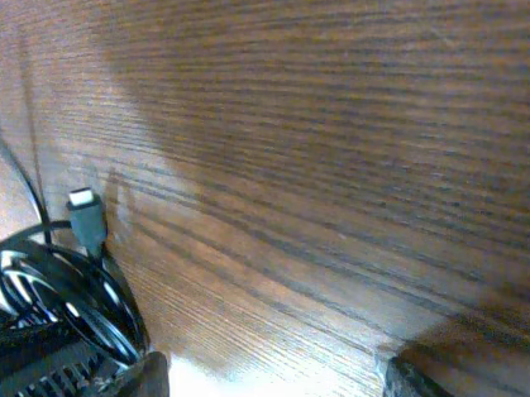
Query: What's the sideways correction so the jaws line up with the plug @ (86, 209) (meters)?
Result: Left: 0.078 m.
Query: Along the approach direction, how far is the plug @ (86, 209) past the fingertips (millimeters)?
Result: 80 mm.
